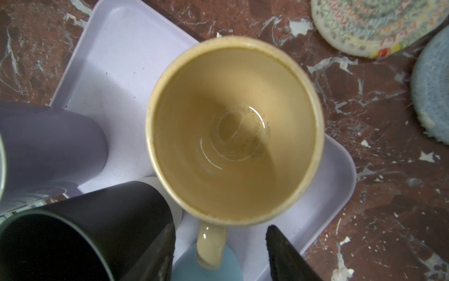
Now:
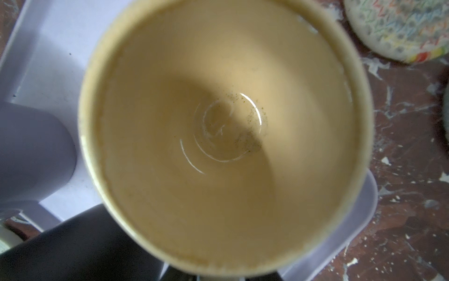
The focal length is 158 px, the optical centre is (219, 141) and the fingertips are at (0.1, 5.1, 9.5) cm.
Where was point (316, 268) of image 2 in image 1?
[308, 241]
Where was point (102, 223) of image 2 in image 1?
[129, 192]
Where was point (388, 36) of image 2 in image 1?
[350, 38]
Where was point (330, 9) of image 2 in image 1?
[302, 22]
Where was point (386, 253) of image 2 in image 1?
[377, 232]
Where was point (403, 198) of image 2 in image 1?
[387, 178]
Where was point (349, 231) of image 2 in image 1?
[335, 206]
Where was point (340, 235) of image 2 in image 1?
[327, 211]
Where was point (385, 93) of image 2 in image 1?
[356, 85]
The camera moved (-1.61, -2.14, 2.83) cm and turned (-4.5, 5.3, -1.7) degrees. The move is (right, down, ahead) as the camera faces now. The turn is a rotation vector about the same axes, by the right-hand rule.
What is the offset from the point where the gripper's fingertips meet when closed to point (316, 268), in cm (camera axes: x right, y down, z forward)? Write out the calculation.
Match in image 1: (308, 241)
Lens distortion: small
Corrected for the turn = (308, 241) rotated by (4.5, -5.3, 1.7) degrees = (284, 223)
Disparity in y = 223 - 268 = -45 px
Pixels from centre = 223 - 141 = 82 px
Depth = (focal length × move down - pixels from centre × move ahead) / disparity = (158 × (-2.14) - 82 × 2.83) / (-45) = (-338.12 - 232.06) / (-45) = -570.18 / (-45) = 12.7 cm
Right of the camera ≈ 7.9 cm
Down from the camera ≈ 9.5 cm
From the fingertips = (right, down, depth) - fingertips = (7.9, 9.5, 12.7) - (0.1, 5.1, 9.5) = (7.8, 4.4, 3.2) cm
Is that point where the fingertips would close? no
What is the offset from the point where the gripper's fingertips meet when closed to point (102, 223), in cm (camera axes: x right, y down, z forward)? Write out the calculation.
Match in image 1: (129, 192)
Lens distortion: small
Corrected for the turn = (129, 192) rotated by (4.5, -5.3, 1.7) degrees = (109, 178)
Disparity in y = 178 - 223 = -45 px
Pixels from centre = 178 - 141 = 37 px
Depth = (focal length × move down - pixels from centre × move ahead) / disparity = (158 × (-2.14) - 37 × 2.83) / (-45) = (-338.12 - 104.71) / (-45) = -442.83 / (-45) = 9.8 cm
Right of the camera ≈ -7.3 cm
Down from the camera ≈ 4.8 cm
From the fingertips = (right, down, depth) - fingertips = (-7.3, 4.8, 9.8) - (0.1, 5.1, 9.5) = (-7.4, -0.3, 0.3) cm
Is that point where the fingertips would close? no
